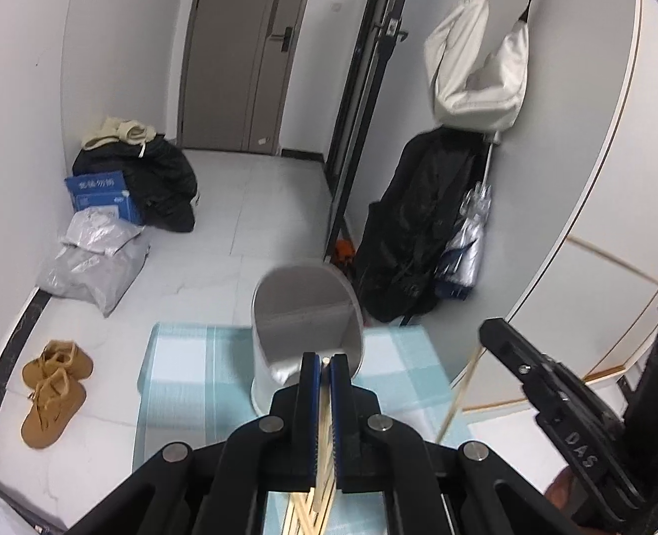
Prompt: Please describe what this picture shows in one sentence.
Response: A black gripper holds thin wooden sticks near a grey cylindrical container on a checked cloth, with bags, shoes and a closed door in the hallway beyond.

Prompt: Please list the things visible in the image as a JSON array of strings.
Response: ["black gripper", "thin wooden sticks", "grey cylindrical container", "blue and white checked cloth", "brown shoes", "grey plastic bag", "blue box", "black bag", "white hanging bag", "umbrella", "grey door"]

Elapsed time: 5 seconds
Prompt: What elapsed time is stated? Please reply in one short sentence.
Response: The stated elapsed time is 5 seconds.

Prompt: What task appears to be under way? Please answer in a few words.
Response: Placing wooden sticks into a container

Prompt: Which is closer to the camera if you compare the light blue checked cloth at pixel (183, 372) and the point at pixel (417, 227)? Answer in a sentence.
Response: The nearer one is the light blue checked cloth.

